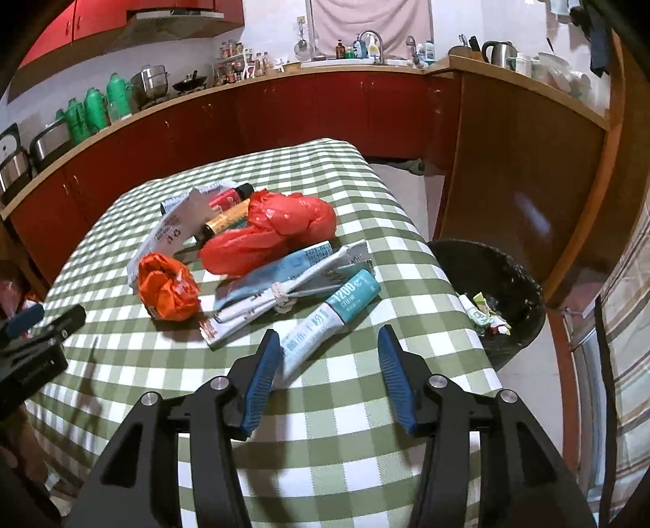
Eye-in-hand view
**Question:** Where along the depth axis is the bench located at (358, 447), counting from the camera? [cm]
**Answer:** I'd say 9.0 centimeters.

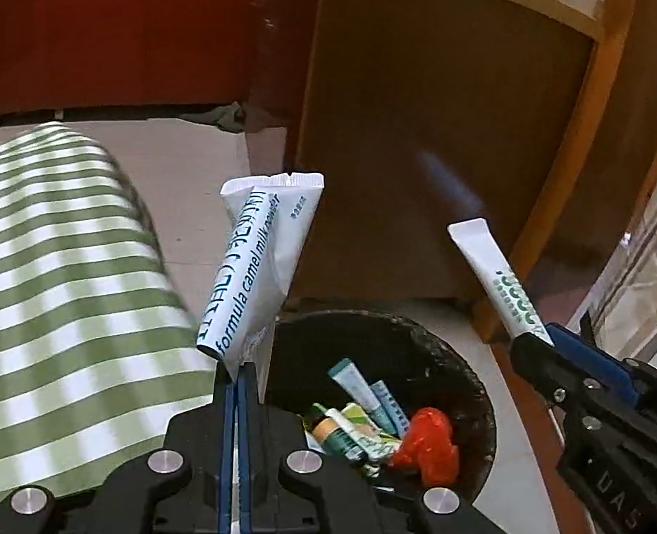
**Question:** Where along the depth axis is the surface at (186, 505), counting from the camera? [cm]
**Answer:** I'd say 6.7 centimeters.

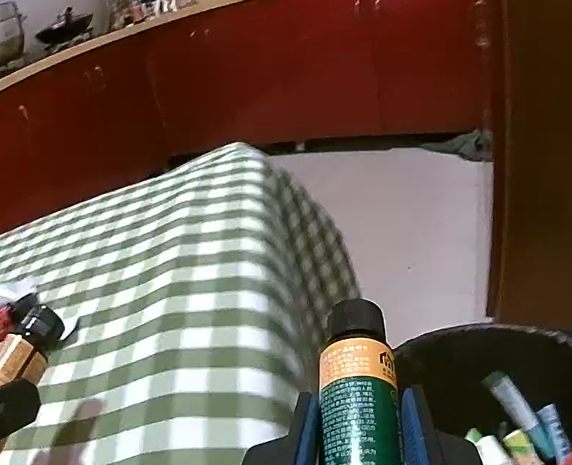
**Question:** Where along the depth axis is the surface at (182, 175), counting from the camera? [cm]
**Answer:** I'd say 42.0 centimeters.

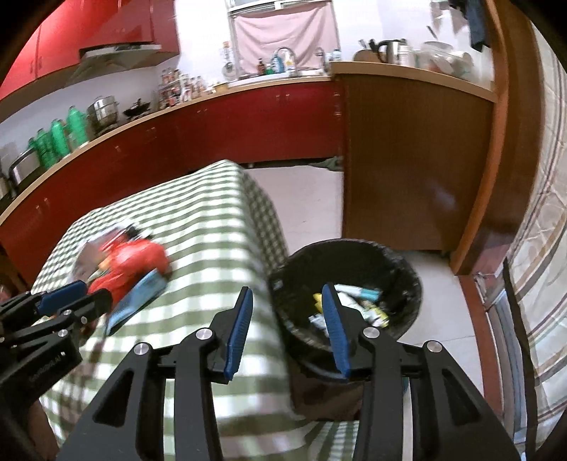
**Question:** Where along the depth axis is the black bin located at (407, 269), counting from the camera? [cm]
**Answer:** I'd say 30.8 centimeters.

